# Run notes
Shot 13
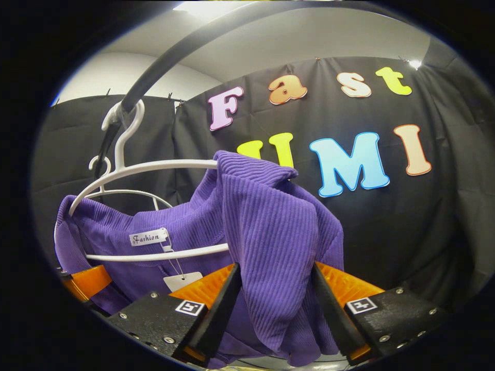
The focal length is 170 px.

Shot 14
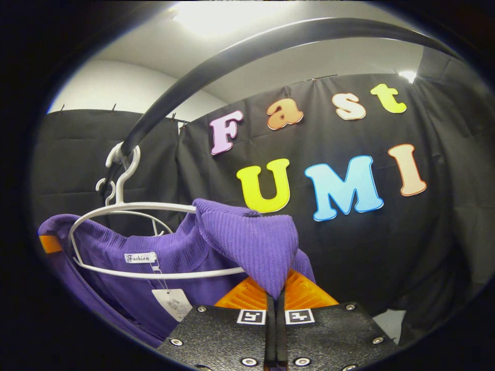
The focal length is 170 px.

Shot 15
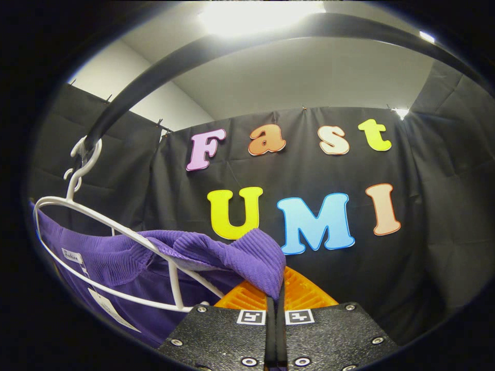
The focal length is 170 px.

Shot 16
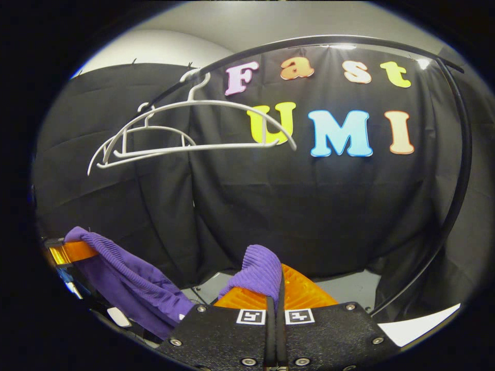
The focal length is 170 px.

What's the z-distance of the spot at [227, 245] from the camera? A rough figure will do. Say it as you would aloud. One hundred twenty-three centimetres
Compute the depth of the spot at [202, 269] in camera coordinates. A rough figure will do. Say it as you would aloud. One hundred twenty-four centimetres
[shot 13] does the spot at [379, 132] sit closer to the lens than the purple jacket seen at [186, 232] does Nope
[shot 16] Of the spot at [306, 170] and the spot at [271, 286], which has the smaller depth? The spot at [271, 286]
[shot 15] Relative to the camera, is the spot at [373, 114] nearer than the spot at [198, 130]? Yep
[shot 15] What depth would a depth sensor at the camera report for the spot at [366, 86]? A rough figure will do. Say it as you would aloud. One hundred eighty-one centimetres
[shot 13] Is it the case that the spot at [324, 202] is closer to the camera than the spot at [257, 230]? Nope
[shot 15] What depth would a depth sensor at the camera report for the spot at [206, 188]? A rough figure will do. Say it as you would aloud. One hundred four centimetres
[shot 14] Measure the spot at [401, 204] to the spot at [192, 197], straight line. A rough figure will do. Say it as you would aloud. One hundred thirty-four centimetres
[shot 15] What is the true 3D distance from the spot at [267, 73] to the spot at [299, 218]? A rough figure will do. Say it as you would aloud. Two hundred sixty-seven centimetres
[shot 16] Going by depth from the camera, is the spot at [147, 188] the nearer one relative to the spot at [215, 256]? Yep
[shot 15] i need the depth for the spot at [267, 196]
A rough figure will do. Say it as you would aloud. Eighty-eight centimetres
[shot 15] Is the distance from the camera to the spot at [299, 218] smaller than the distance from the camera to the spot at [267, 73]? Yep
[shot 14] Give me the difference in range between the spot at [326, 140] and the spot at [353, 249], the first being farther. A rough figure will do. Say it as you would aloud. Sixteen centimetres
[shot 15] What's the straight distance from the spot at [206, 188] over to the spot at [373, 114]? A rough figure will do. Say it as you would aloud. One hundred thirty-two centimetres
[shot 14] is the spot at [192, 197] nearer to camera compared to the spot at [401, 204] Nope
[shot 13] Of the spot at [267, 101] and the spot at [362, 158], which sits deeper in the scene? The spot at [267, 101]
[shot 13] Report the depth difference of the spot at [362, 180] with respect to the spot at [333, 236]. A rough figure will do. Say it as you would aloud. Fifty-two centimetres
